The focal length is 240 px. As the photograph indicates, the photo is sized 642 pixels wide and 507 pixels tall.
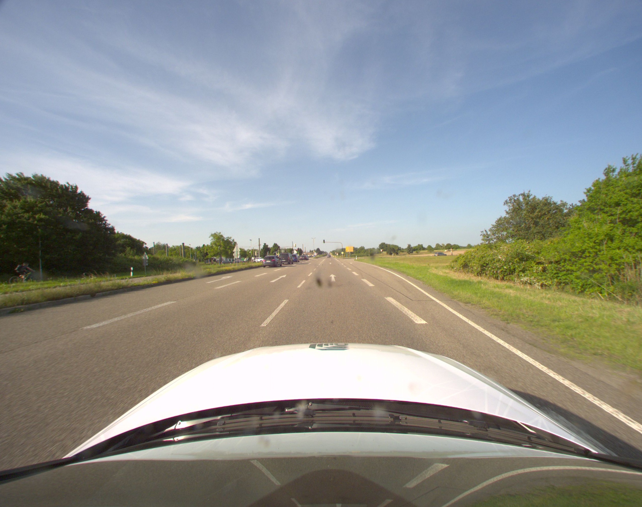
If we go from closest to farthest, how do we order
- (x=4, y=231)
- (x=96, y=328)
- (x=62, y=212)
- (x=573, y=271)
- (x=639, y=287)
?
(x=96, y=328)
(x=639, y=287)
(x=573, y=271)
(x=4, y=231)
(x=62, y=212)

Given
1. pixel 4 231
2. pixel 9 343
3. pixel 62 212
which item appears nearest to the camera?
pixel 9 343

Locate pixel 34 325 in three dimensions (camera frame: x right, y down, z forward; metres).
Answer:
(-6.61, 1.64, 5.45)

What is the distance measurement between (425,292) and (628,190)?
6.90 m

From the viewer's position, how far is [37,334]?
4.70 metres

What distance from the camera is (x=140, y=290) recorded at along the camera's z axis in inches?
430

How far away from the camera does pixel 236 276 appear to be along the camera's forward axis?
675 inches

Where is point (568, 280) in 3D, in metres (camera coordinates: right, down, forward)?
(8.86, 1.03, 8.77)

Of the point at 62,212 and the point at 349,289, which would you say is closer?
the point at 349,289

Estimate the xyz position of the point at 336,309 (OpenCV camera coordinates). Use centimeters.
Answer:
(31, 151, 641)

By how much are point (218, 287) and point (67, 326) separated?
6.05m

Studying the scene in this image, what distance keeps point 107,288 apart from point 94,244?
910 inches

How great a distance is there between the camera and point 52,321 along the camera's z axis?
5.75 m

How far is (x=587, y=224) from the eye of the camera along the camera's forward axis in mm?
8168

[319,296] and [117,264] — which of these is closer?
[319,296]

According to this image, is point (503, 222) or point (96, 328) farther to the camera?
point (503, 222)

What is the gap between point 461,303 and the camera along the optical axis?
720 cm

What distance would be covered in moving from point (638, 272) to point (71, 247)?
38.1 m

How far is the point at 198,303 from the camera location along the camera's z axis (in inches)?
301

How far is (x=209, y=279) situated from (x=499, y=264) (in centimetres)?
1638

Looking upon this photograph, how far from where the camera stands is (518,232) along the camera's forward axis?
2179cm

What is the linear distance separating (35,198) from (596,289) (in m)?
40.5

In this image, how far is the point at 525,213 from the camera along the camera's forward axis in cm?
2077
